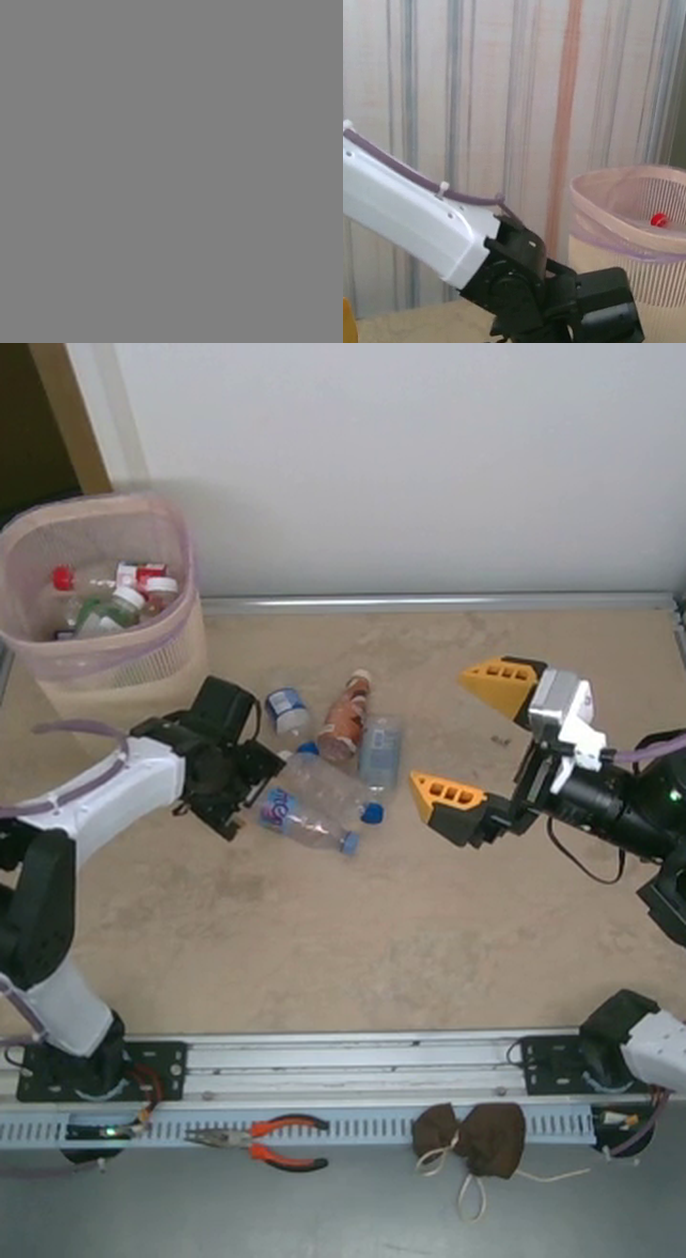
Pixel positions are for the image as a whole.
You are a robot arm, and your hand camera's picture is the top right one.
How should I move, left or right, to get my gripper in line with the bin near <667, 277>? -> Right.
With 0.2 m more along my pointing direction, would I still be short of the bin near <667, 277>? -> Yep.
